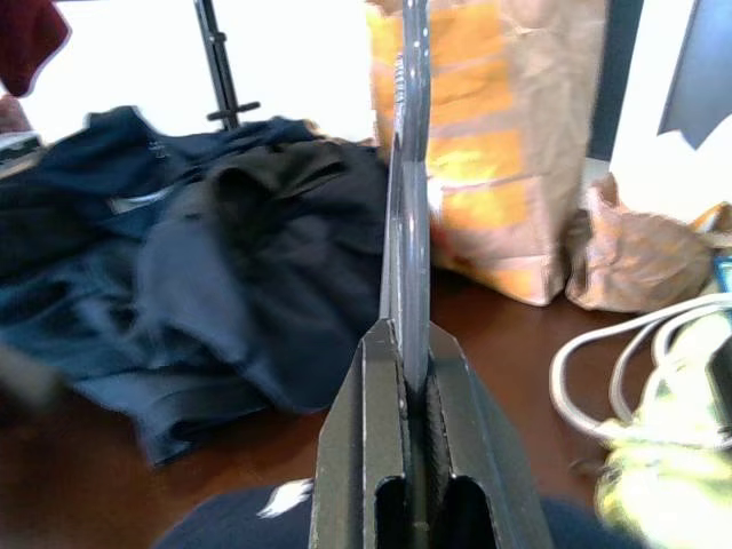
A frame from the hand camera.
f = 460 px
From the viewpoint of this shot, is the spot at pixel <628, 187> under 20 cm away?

No

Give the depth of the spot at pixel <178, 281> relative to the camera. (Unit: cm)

It's 29.3 cm away.

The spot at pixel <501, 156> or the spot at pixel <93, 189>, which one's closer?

The closer one is the spot at pixel <93, 189>.

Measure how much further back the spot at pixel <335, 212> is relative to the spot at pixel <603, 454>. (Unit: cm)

Around 8.7 cm, I think.

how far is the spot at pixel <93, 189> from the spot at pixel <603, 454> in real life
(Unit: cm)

I'd say 39.8 cm.

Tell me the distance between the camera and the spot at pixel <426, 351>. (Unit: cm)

Approximately 7.8 cm.

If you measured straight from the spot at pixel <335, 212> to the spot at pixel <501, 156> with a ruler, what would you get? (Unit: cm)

Roughly 14.6 cm.

